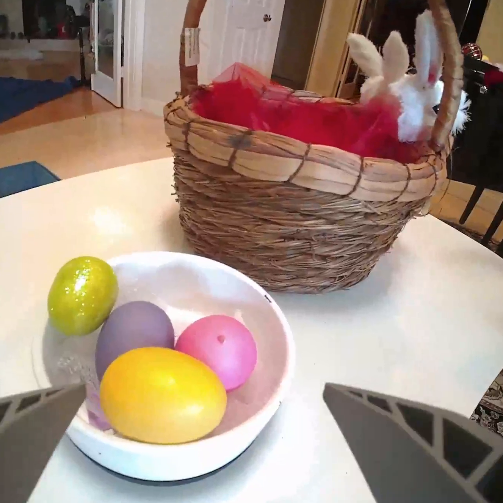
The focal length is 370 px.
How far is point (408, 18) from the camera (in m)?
3.612
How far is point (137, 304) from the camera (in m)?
0.199
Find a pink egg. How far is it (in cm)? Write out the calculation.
Pixel: (219, 341)
Opposite edges: (192, 323), (252, 371)
Apparent size = √((252 − 192)² + (371 − 323)²) = 77 px
Physical size ≈ 3.8 cm
Distance from the camera = focal length × physical size ÷ apparent size = 370 × 3.8 ÷ 77 = 18.3 cm
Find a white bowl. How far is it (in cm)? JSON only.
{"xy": [189, 286], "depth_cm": 25.2}
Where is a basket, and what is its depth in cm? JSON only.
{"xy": [300, 215], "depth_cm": 25.3}
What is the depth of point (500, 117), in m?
0.872
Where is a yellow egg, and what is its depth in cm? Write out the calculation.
Pixel: (162, 395)
Opposite edges: (101, 381), (224, 412)
Apparent size = √((224 − 101)² + (412 − 381)²) = 127 px
Physical size ≈ 5.3 cm
Distance from the camera = focal length × physical size ÷ apparent size = 370 × 5.3 ÷ 127 = 15.4 cm
